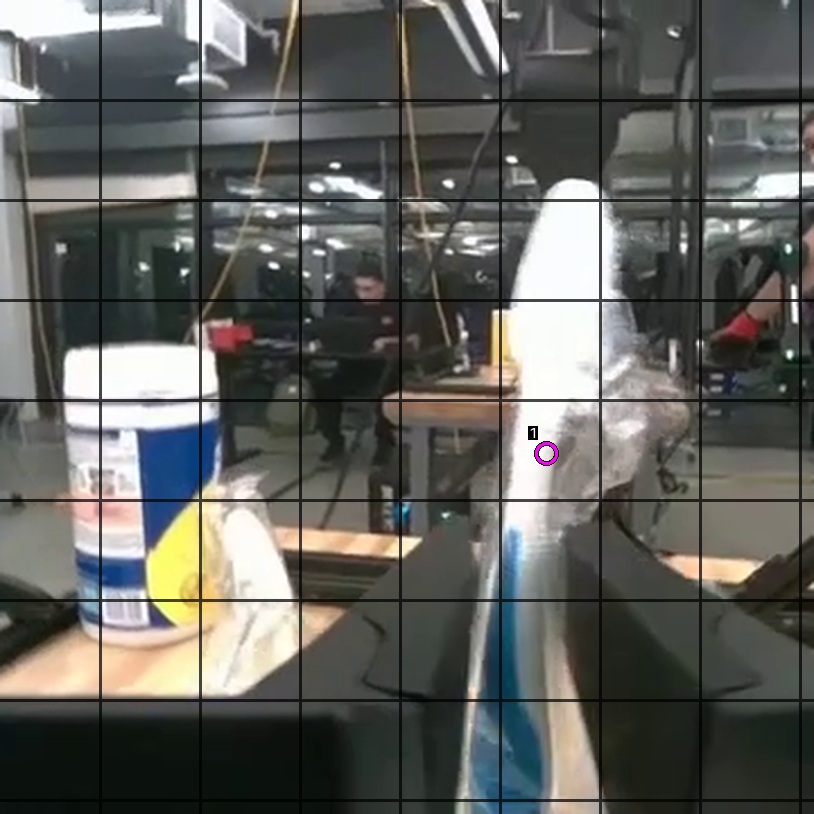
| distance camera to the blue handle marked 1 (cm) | 10 |
